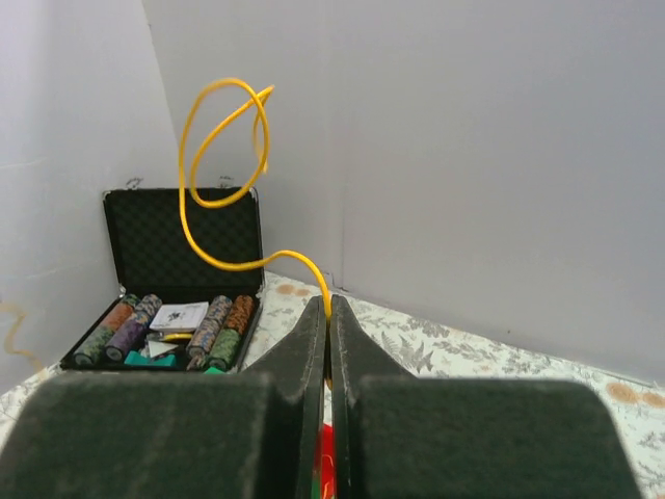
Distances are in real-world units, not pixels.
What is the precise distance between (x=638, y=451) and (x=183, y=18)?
0.99 metres

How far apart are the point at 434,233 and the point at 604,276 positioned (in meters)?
0.26

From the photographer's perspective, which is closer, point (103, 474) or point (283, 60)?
point (103, 474)

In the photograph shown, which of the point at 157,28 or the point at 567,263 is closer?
the point at 567,263

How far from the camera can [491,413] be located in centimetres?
3.3

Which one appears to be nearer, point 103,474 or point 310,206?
point 103,474

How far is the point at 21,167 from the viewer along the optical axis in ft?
2.14

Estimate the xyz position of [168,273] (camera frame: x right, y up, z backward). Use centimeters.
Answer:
(-32.8, -4.0, -81.5)

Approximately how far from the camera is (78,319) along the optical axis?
787 millimetres

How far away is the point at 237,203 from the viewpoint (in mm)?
753

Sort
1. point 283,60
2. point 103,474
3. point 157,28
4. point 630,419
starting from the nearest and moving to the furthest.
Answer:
point 103,474, point 630,419, point 283,60, point 157,28

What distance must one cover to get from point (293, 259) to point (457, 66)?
1.648 ft

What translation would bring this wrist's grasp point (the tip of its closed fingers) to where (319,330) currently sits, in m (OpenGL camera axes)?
(-0.002, -0.001, 0.041)

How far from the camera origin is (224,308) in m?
0.75

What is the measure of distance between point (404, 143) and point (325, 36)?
0.21 m

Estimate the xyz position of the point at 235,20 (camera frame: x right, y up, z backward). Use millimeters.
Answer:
(-170, 407, -706)

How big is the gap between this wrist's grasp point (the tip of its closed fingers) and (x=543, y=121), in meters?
0.53

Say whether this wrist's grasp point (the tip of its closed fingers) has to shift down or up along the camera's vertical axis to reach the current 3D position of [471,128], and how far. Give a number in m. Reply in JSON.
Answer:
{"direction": "up", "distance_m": 0.203}

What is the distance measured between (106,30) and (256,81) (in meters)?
0.28

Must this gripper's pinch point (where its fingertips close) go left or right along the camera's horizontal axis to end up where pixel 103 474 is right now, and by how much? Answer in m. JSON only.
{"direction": "left", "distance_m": 0.016}

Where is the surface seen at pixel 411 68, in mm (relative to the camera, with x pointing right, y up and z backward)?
(117, 274, -600)

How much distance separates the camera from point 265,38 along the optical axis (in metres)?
0.69

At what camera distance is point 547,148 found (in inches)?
21.94

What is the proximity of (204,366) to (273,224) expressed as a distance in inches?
13.79

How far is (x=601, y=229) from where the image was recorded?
0.57 meters

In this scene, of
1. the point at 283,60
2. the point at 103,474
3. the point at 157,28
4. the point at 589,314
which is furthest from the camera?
the point at 157,28

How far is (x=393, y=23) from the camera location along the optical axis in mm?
585
